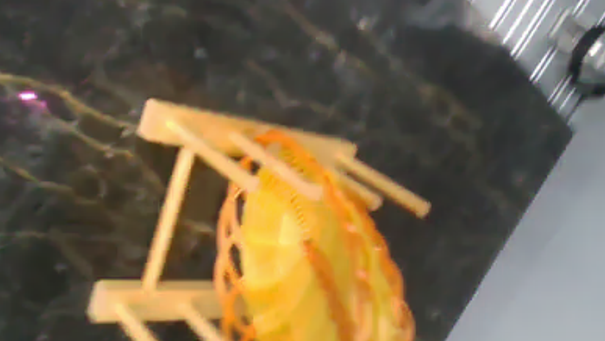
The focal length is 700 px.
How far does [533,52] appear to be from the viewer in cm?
59.9

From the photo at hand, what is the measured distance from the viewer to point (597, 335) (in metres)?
0.630

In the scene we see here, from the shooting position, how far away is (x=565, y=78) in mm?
627

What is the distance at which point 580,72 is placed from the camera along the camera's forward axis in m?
0.633

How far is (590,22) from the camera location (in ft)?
2.073

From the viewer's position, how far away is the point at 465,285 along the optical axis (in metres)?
0.602

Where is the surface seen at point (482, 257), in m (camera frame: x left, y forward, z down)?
(-0.157, 0.606, 0.076)

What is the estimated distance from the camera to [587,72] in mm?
634

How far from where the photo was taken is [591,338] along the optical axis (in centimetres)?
63.2

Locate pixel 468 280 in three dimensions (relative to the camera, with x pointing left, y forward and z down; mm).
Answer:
(-144, 603, 96)

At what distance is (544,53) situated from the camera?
1.999 ft
